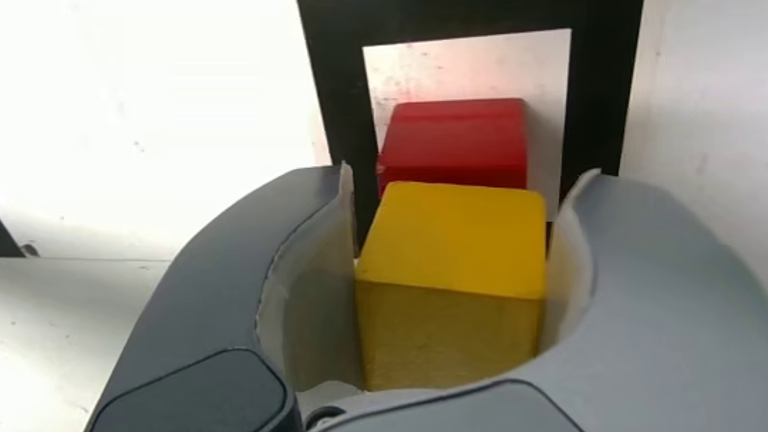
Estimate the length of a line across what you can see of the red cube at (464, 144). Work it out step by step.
True size ≈ 4.1 cm
Endpoints: (383, 146), (528, 143)
Size in the image = sqrt((528 - 383)^2 + (146 - 143)^2) = 145 px
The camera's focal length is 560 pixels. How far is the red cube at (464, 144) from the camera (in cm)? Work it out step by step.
Depth = focal length * true size / size in the image = 560 * 4.1 / 145 = 15.8 cm
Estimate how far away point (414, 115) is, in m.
0.175
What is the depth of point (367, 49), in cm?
17.4
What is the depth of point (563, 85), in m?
0.169
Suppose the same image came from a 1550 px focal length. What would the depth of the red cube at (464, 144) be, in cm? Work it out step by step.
Depth = focal length * true size / size in the image = 1550 * 4.1 / 145 = 43.8 cm
